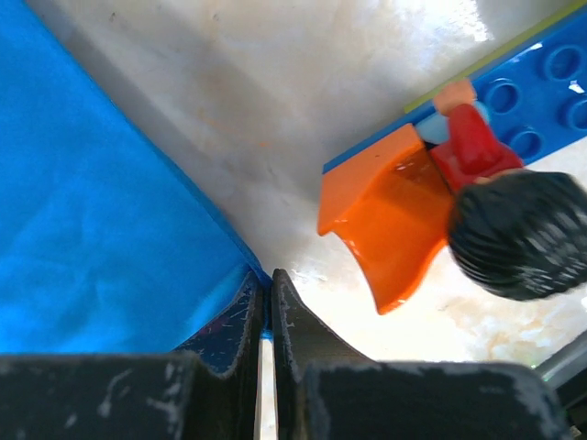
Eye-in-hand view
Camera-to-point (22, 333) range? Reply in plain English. Its depth is about 20.5 cm.
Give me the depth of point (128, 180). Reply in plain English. 16.0 cm.
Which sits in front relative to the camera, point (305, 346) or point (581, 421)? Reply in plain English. Closer: point (305, 346)
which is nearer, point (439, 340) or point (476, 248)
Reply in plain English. The closer one is point (476, 248).
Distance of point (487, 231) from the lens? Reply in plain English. I'd say 7.1 cm.
